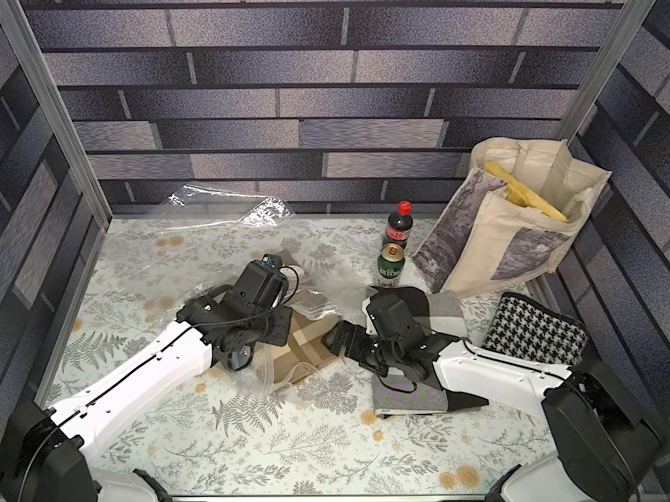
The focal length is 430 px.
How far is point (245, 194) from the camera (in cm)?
119.2
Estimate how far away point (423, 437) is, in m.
0.853
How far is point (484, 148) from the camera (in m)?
1.030
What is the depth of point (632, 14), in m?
0.828
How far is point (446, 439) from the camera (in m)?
0.851
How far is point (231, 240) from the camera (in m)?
1.184
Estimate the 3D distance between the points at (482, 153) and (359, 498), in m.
0.800
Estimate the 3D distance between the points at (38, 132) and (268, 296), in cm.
71.4
